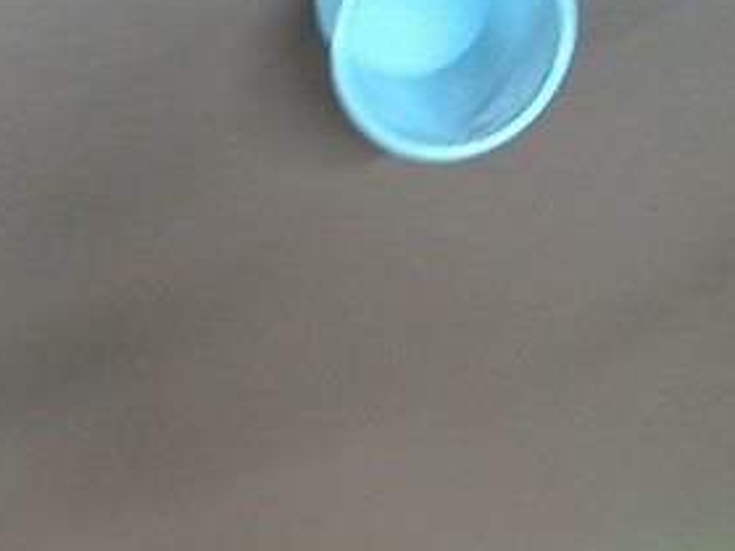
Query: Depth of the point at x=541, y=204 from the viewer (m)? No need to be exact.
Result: 0.53m
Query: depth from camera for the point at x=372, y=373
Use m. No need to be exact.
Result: 0.56m
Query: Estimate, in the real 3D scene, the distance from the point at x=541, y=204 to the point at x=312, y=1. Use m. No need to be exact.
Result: 0.15m
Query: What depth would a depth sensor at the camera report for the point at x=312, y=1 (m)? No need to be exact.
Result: 0.48m
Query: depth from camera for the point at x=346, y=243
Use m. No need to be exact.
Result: 0.53m
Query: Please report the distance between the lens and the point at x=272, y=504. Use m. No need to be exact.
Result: 0.59m
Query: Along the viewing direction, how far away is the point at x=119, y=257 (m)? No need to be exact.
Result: 0.51m
